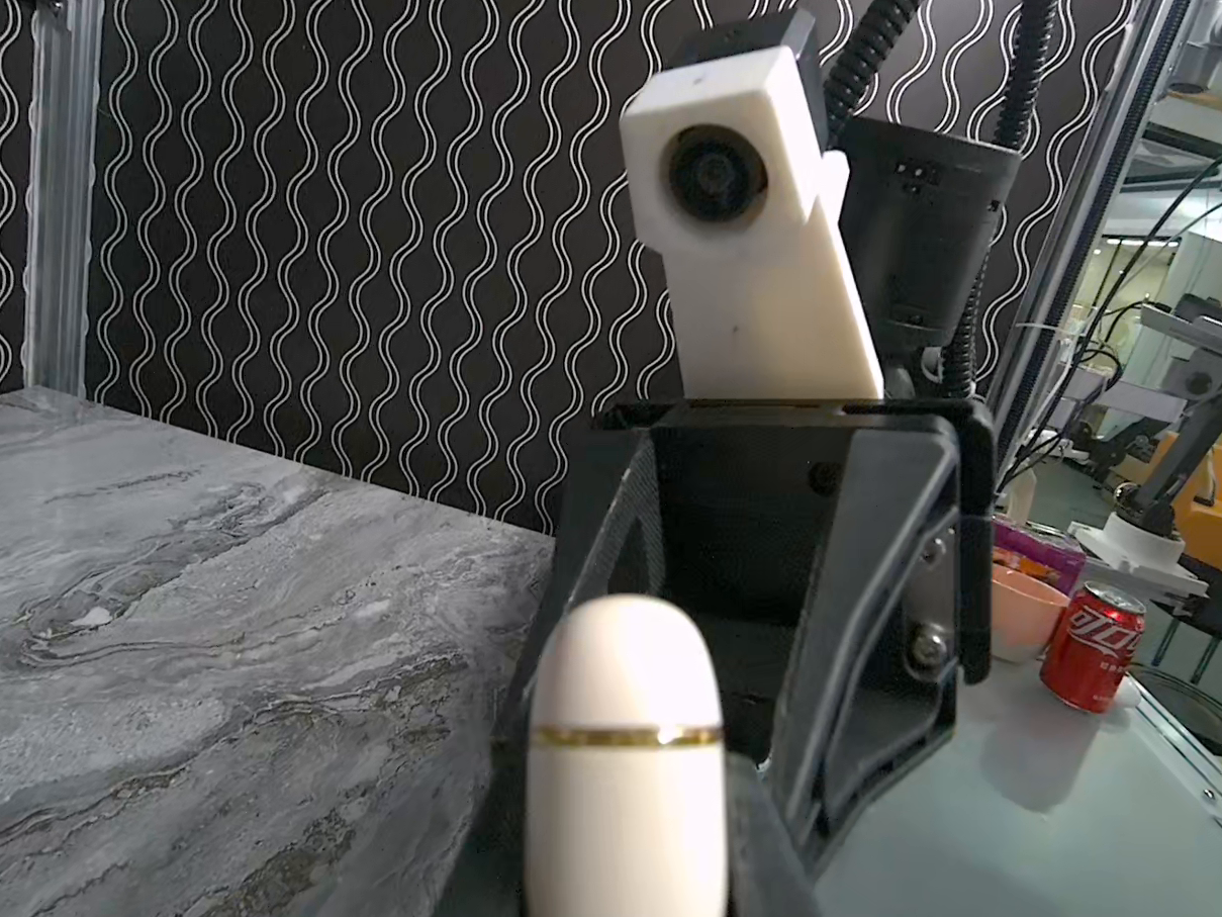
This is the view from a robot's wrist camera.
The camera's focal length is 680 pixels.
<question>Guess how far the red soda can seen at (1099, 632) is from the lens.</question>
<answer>68.1 centimetres.</answer>
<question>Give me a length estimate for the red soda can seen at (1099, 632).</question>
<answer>12.1 centimetres.</answer>
